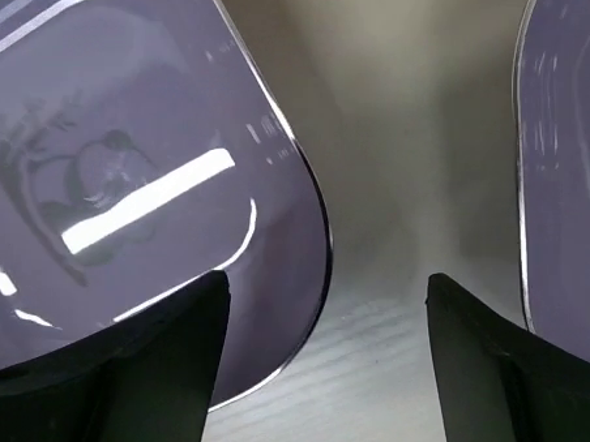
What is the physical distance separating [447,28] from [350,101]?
0.111 ft

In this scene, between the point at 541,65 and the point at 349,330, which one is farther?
the point at 349,330

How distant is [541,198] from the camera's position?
14.8cm

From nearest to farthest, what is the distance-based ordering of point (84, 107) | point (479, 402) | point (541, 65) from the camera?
1. point (479, 402)
2. point (541, 65)
3. point (84, 107)

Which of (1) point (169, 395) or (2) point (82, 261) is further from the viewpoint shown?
(2) point (82, 261)

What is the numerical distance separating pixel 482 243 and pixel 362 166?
4.4cm

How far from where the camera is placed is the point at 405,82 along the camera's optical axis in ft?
0.477

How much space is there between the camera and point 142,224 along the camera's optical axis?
17.0 centimetres

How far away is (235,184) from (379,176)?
44 mm

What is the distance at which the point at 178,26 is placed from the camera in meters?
0.151

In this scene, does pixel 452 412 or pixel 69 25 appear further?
pixel 69 25

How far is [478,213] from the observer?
152 mm

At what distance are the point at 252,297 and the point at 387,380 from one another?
54 millimetres

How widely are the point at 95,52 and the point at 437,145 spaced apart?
105mm

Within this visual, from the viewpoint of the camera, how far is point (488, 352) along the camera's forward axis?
85 mm

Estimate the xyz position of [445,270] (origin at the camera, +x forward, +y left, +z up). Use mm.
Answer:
(159, -48, -16)

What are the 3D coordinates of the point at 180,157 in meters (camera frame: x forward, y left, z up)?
(0.162, 0.035, 0.020)

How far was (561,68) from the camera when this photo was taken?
0.137 m

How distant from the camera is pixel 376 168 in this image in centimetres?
15.3

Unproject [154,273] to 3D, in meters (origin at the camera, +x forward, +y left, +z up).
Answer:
(0.174, 0.046, -0.017)

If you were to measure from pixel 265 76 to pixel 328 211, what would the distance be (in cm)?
4.5

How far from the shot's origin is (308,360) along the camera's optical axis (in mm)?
174

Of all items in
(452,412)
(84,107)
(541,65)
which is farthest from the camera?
(84,107)
